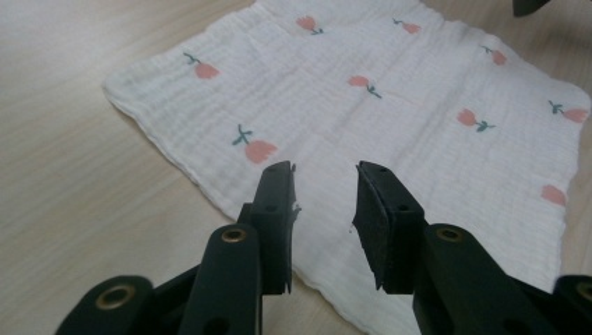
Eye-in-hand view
Point (356, 130) is at a depth of 8 in.
From where the picture was taken, point (145, 176) is about 6 in away.
The camera sees point (37, 91) at a depth of 7 in.
The distance between the lens and point (550, 102) is 10 in.
Comparing point (411, 71) with point (212, 179), the nearer to the camera is point (212, 179).
